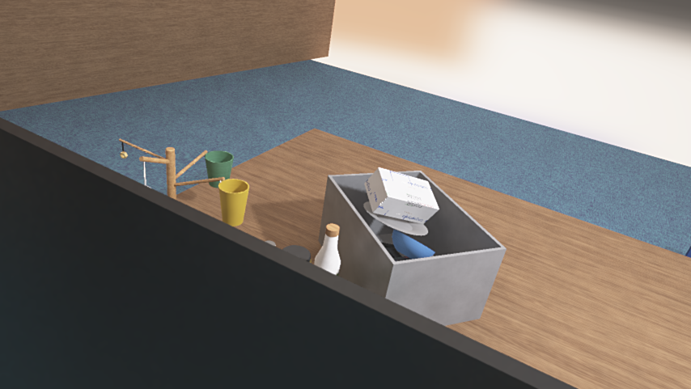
the box at 400,196 camera depth: 117 cm
the cup at 218,167 distance from viewpoint: 134 cm
camera range to the bowl at 410,247: 114 cm
lens-to-surface at 222,208 distance: 117 cm
the surface at 437,310 depth: 112 cm
the surface at 559,313 camera distance: 127 cm
the surface at 211,192 depth (from camera): 155 cm
